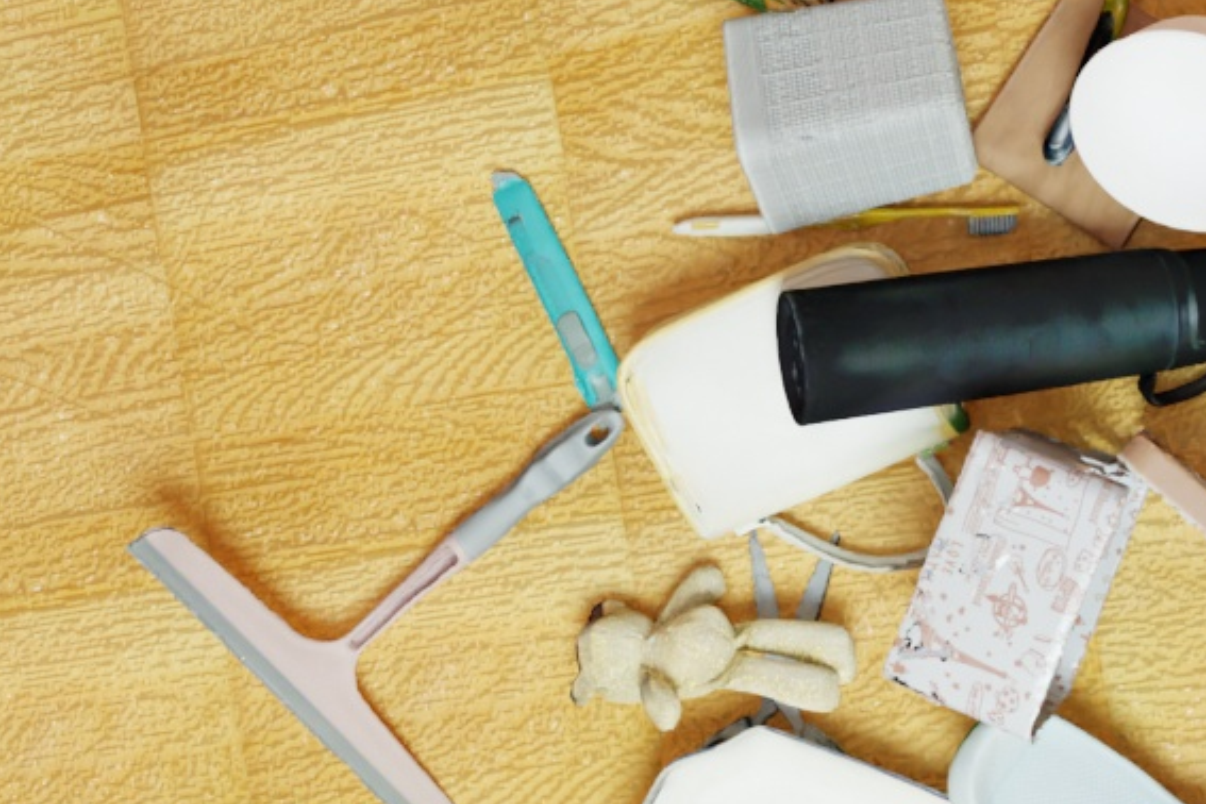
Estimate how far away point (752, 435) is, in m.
1.014
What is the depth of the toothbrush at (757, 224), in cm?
105.7
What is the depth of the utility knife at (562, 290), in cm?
108.8
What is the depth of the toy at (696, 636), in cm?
104.8
